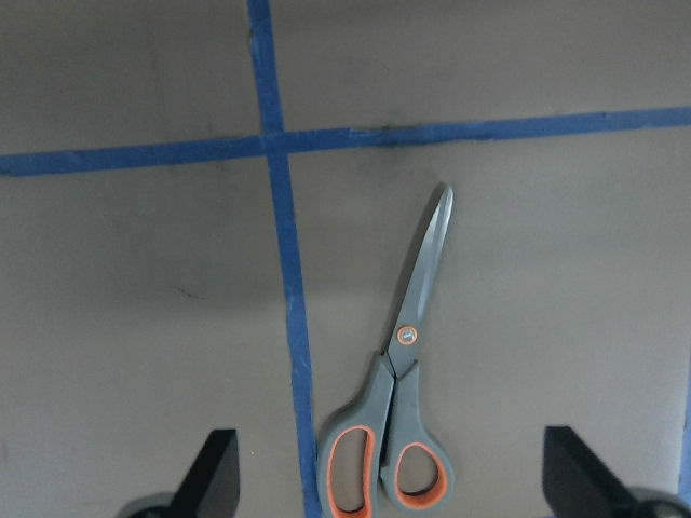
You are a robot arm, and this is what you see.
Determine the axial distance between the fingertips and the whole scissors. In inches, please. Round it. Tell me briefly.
4 inches from the fingertips.

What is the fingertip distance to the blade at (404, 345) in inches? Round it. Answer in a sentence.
I'd put it at 4 inches.

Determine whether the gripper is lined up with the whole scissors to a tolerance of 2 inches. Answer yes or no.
Yes.

